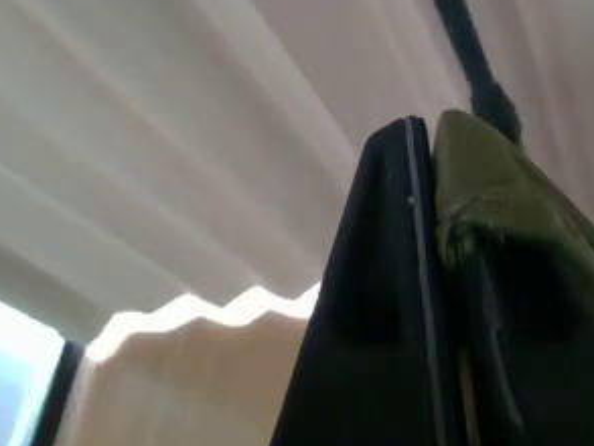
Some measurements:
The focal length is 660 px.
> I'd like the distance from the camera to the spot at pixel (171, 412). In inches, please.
65.0 inches
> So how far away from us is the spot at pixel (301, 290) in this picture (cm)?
154.2 centimeters
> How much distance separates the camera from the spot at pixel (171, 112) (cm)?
102.6 centimeters
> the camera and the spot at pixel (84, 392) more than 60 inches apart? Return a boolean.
true
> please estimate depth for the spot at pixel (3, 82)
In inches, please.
39.3 inches
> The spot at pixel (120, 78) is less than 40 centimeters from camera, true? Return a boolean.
false
